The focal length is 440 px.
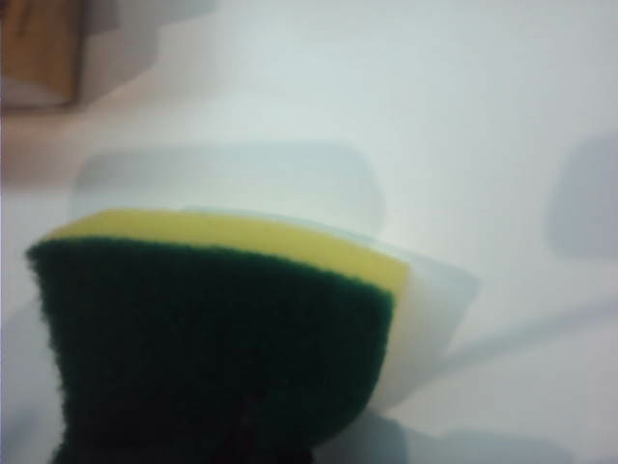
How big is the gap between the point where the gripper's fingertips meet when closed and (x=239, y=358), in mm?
13

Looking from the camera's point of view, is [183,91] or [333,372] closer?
[333,372]

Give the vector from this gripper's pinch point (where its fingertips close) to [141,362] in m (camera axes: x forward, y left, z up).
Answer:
(0.001, 0.029, 0.008)

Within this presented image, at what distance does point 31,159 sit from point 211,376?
86 millimetres

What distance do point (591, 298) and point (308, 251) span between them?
5.5cm

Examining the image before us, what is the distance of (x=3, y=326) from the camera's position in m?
0.129

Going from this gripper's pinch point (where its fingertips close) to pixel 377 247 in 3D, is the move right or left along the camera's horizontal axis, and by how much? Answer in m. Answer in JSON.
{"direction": "right", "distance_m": 0.022}

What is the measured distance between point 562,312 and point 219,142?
0.269ft

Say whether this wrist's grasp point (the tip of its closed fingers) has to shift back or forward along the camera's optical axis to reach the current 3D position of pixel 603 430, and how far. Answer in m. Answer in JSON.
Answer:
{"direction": "back", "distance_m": 0.017}

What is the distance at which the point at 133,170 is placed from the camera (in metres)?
0.115

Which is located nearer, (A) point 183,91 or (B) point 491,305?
(B) point 491,305

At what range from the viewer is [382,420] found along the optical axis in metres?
0.092

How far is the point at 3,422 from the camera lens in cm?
12.8

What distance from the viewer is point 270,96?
10.3cm

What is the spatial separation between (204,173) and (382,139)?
45 millimetres

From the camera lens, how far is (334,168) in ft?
0.318

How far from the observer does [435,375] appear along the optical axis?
0.088m

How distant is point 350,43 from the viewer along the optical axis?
0.097 m

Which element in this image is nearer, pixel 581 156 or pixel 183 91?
pixel 581 156

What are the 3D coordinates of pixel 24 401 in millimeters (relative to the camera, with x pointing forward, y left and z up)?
(125, 83, -49)

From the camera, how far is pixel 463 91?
88 millimetres

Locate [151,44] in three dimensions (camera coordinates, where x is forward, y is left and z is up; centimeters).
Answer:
(11.5, 4.3, 4.8)

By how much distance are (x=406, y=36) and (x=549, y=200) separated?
44 mm

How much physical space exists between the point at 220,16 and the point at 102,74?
3.8 cm

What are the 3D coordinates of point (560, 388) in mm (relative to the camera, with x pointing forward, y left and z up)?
(81, -45, -29)
